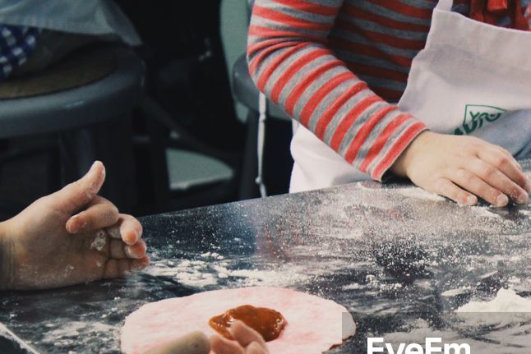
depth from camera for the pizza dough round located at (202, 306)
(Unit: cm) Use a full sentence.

Looking through the camera, the pizza dough round located at (202, 306) is about 128.2 centimetres away.

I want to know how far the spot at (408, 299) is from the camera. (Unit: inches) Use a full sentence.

The z-distance from the camera to the spot at (408, 299) is 51.4 inches.

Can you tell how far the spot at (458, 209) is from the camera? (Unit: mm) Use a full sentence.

Looking through the camera, the spot at (458, 209) is about 1491 millimetres away.

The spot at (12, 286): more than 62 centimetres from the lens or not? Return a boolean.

True

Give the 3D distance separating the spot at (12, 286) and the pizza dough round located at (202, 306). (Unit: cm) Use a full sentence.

Measured point to point, the spot at (12, 286) and the pizza dough round located at (202, 306) are 14.5 centimetres apart.

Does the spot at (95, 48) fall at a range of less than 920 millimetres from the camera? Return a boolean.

False

